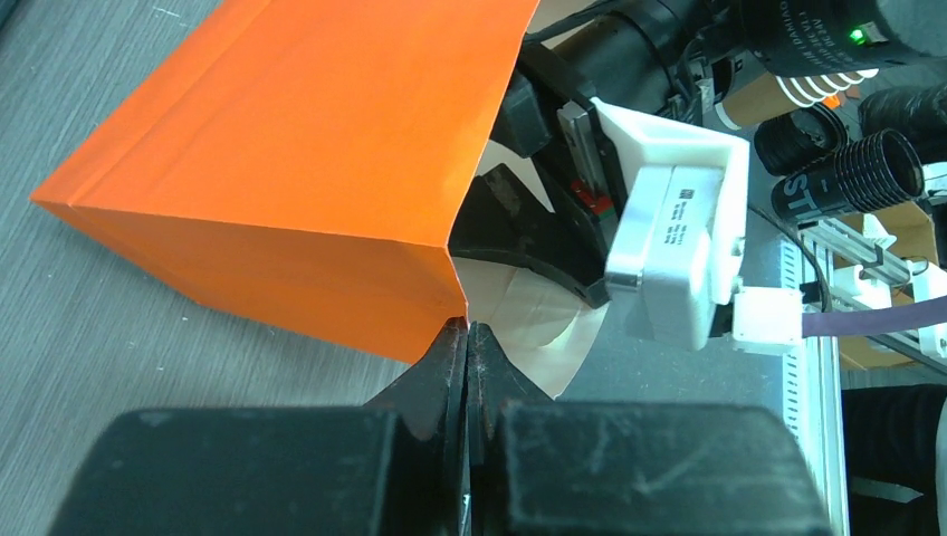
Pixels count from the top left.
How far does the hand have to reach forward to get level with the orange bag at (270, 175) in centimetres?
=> 4.1
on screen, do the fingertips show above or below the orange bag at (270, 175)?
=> below
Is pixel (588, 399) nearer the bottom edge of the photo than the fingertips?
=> yes
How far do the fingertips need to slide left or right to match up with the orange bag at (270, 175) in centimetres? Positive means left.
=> 6.3
